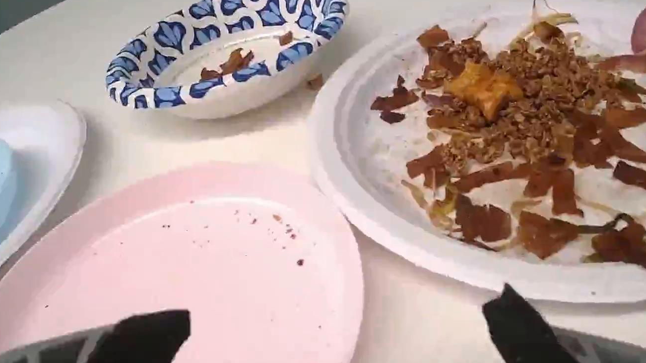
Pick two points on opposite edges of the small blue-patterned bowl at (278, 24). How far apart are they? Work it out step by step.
True size: about 16.5 cm
Edge pixels: (107, 90), (345, 17)
Apparent size = sqrt((345 - 107)^2 + (90 - 17)^2) = 249 px
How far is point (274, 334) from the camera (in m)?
0.20
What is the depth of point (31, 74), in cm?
49.4
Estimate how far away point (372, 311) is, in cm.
19.9
